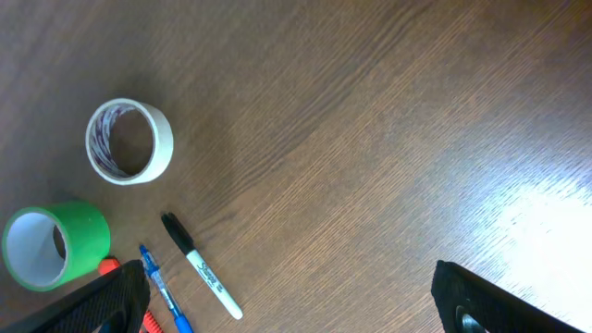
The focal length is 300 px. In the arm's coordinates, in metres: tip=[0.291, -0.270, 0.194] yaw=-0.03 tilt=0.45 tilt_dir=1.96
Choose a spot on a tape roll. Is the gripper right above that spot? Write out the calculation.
Tape roll: at (109, 111)
Where the gripper would land: (334, 196)
Offset right in the image ≈ -0.240 m
Offset up in the image ≈ 0.087 m
Image right, in the arm's axes = (cos(yaw), sin(yaw)) = (cos(-0.03), sin(-0.03)) = (1.000, -0.030)
Image up, in the arm's axes = (-sin(yaw), cos(yaw)) = (0.030, 1.000)
Move = offset right × image right + offset up × image up = -0.240 × (1.000, -0.030) + 0.087 × (0.030, 1.000) = (-0.237, 0.094) m
New position = tip + move = (0.291, -0.270) + (-0.237, 0.094) = (0.054, -0.176) m
Distance to move = √((-0.237)² + 0.094²) = 0.255 m
Lined up (within 0.02 m)? 0.255 ≥ 0.02, so no
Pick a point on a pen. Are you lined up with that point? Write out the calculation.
Pen: at (178, 232)
Where the gripper would land: (334, 196)
Offset right in the image ≈ -0.167 m
Offset up in the image ≈ -0.044 m
Image right, in the arm's axes = (cos(yaw), sin(yaw)) = (cos(-0.03), sin(-0.03)) = (1.000, -0.030)
Image up, in the arm's axes = (-sin(yaw), cos(yaw)) = (0.030, 1.000)
Move = offset right × image right + offset up × image up = -0.167 × (1.000, -0.030) + (-0.044) × (0.030, 1.000) = (-0.168, -0.039) m
New position = tip + move = (0.291, -0.270) + (-0.168, -0.039) = (0.123, -0.309) m
Distance to move = √((-0.168)² + (-0.039)²) = 0.172 m
Lined up (within 0.02 m)? 0.172 ≥ 0.02, so no
